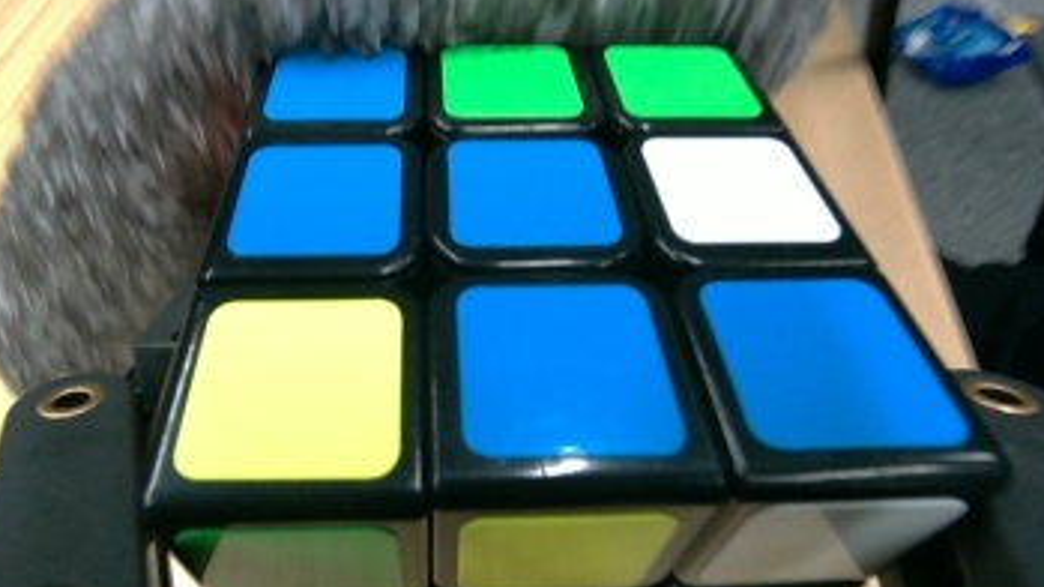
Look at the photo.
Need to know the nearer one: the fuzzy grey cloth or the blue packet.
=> fuzzy grey cloth
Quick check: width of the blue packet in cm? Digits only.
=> 16.8
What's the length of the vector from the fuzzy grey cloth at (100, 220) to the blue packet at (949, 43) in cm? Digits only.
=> 144.4
